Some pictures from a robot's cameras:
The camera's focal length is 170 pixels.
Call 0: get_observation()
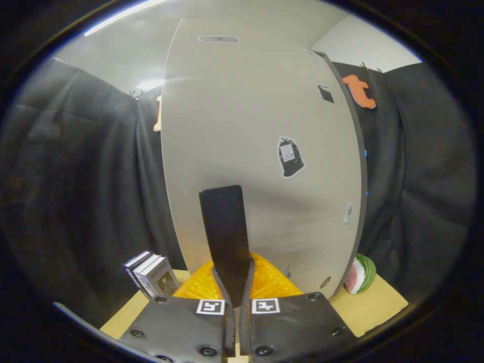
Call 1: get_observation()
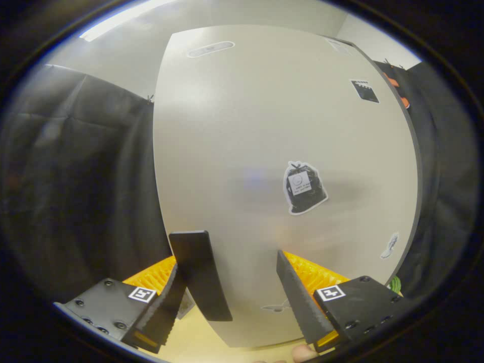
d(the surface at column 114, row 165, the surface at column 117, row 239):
40 cm.
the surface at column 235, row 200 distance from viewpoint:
13 cm.
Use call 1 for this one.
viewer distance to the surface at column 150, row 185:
79 cm.
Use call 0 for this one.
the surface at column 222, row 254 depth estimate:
11 cm.
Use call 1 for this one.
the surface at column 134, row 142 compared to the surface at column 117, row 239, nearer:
The surface at column 117, row 239.
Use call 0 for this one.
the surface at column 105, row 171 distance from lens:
62 cm.
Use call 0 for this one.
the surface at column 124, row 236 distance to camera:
67 cm.
